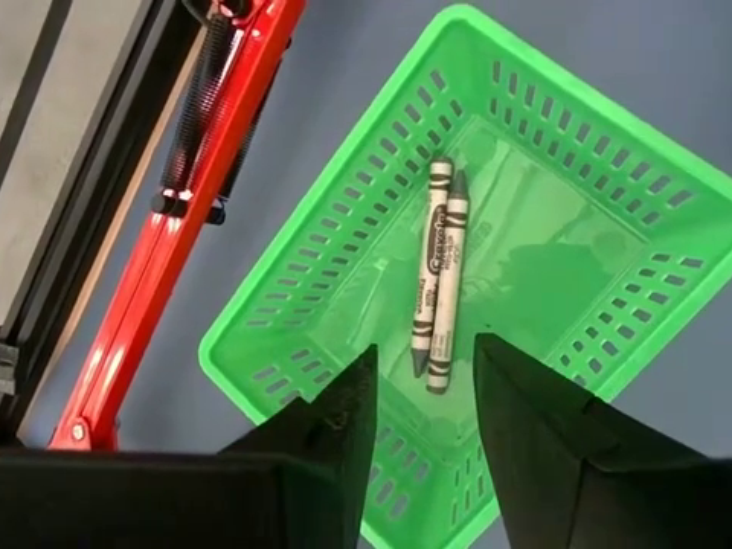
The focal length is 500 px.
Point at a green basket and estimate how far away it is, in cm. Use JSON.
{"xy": [616, 229], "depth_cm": 18.8}
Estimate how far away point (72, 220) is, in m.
0.254
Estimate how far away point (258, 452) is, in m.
0.060
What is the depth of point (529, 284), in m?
0.199
